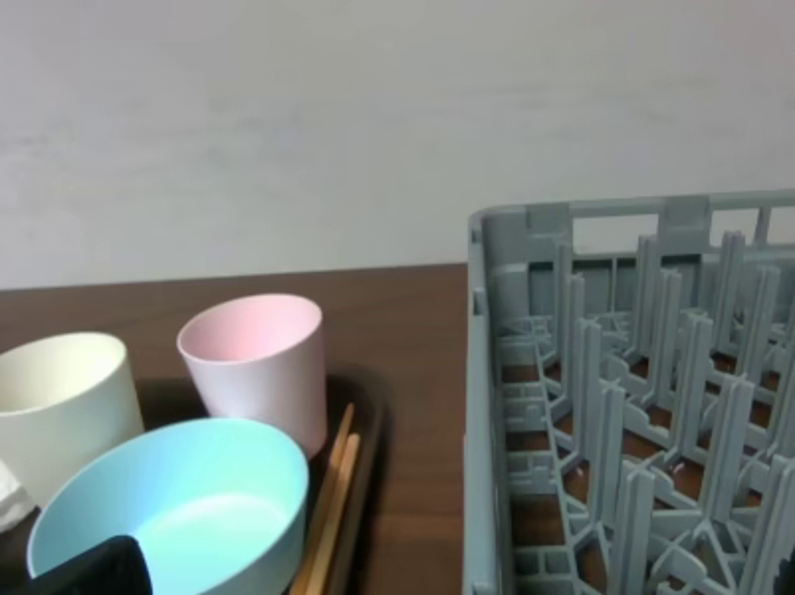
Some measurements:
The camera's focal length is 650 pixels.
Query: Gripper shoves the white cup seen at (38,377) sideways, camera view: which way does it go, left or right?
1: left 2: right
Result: 1
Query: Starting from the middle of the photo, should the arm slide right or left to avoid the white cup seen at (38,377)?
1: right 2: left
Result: 1
